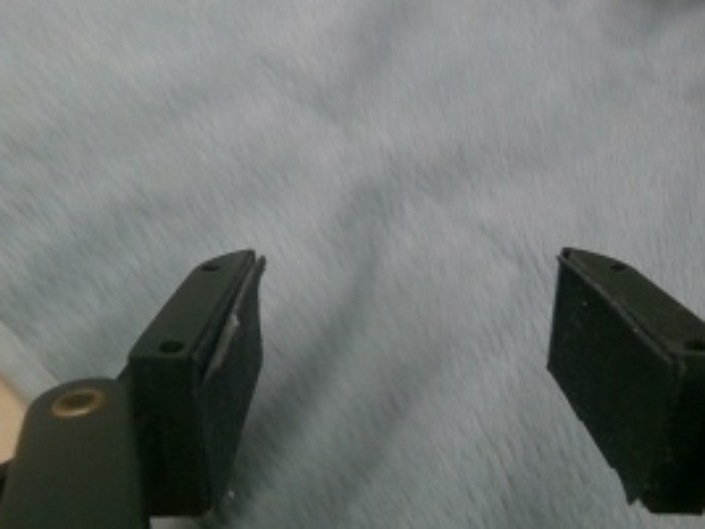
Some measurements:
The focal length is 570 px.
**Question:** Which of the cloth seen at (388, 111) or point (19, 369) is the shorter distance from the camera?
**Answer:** Point (19, 369).

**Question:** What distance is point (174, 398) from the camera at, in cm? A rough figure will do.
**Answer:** 7 centimeters.

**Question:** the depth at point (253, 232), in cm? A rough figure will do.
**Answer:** 14 centimeters.

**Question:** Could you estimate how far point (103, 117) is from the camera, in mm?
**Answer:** 152 millimeters.

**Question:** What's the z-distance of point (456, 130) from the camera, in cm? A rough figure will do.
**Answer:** 18 centimeters.

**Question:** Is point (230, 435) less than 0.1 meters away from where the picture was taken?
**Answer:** Yep.

